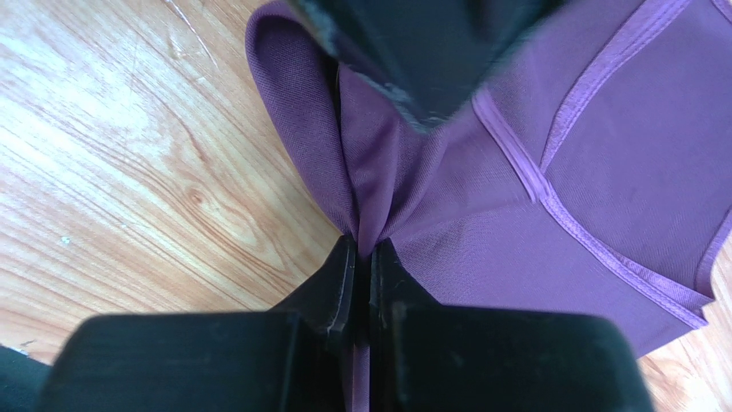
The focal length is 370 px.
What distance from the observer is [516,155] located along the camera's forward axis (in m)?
0.171

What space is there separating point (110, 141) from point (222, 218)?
0.042 m

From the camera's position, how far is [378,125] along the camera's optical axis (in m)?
0.129

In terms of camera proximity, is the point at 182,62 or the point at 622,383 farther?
the point at 182,62

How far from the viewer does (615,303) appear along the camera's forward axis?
0.219m

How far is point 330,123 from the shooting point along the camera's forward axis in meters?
0.130

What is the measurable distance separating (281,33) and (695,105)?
9.14 inches

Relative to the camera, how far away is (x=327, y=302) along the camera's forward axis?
83 mm

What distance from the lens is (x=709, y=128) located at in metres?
0.215

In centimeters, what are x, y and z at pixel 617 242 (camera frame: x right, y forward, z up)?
(14.9, 21.2, -2.2)

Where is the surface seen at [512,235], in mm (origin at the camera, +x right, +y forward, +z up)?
(75, 184, -15)

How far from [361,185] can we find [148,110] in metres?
0.075

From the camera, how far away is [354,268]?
0.400 ft

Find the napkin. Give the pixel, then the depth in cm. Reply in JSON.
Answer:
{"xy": [550, 197], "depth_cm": 18.6}

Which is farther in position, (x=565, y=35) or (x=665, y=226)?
(x=665, y=226)

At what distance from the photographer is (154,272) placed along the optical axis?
129mm

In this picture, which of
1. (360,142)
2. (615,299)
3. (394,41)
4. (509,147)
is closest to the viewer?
(394,41)
